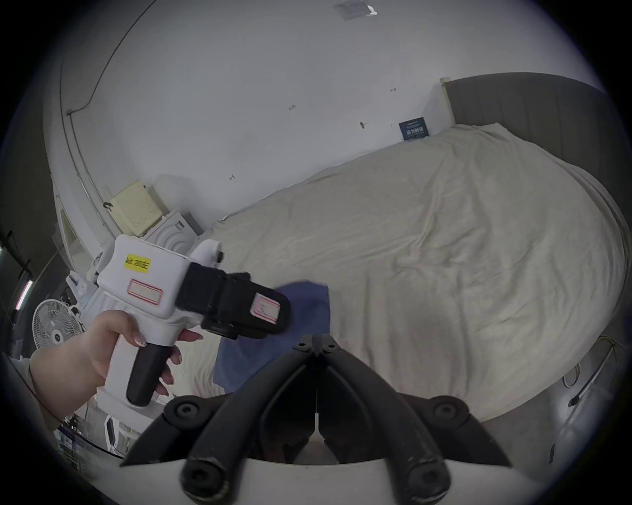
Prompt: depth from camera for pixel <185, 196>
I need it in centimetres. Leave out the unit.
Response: 138.1

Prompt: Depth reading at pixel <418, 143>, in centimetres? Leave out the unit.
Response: 74.0

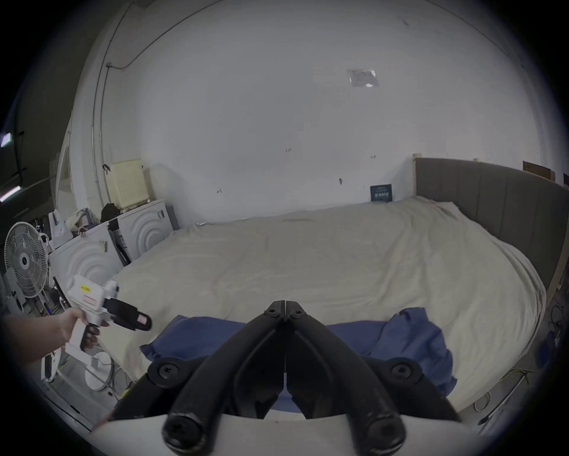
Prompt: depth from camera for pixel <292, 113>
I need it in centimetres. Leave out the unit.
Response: 103.4

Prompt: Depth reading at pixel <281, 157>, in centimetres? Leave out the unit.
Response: 116.5

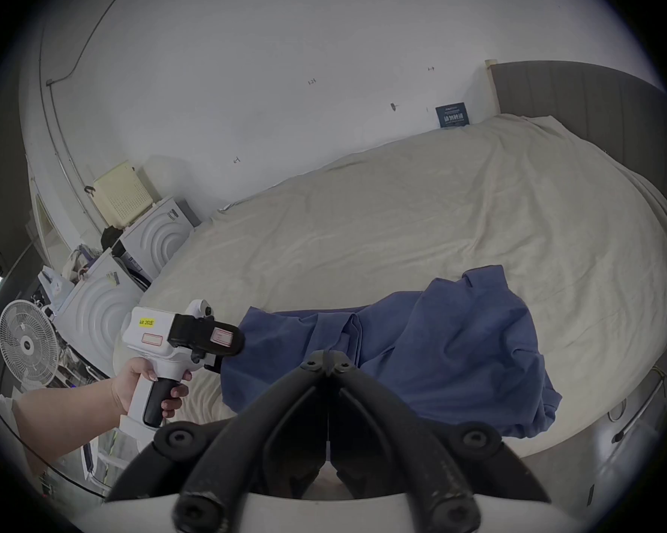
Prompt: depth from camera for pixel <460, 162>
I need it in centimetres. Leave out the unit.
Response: 47.7

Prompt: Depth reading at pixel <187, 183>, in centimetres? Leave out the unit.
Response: 128.2

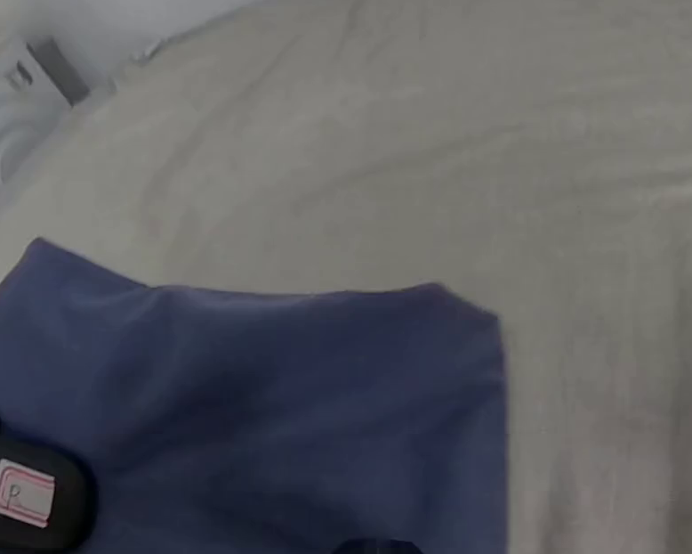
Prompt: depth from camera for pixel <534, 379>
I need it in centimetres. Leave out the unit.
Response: 16.3

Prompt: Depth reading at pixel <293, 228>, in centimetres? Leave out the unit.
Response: 28.7

